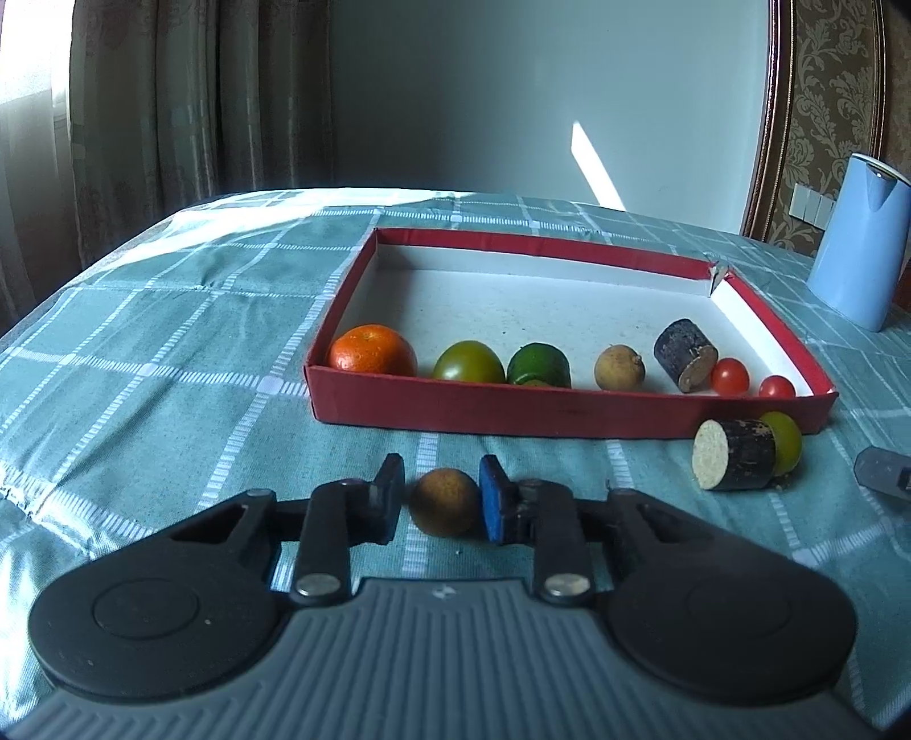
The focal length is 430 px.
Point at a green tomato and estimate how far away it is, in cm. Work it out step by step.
Pixel: (470, 361)
Opposite edges: (438, 359), (501, 363)
Size in the image = sqrt((501 - 438)**2 + (363 - 359)**2) = 63 px
Physical size ~ 2.9 cm
Distance from the camera = focal length * physical size / size in the image = 430 * 2.9 / 63 = 19.8 cm
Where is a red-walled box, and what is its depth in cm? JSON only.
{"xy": [507, 291], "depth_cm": 31.4}
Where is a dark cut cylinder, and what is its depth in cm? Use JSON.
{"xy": [684, 350], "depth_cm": 22.0}
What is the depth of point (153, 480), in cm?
15.5
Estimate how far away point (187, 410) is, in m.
0.20
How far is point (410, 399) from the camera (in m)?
0.18
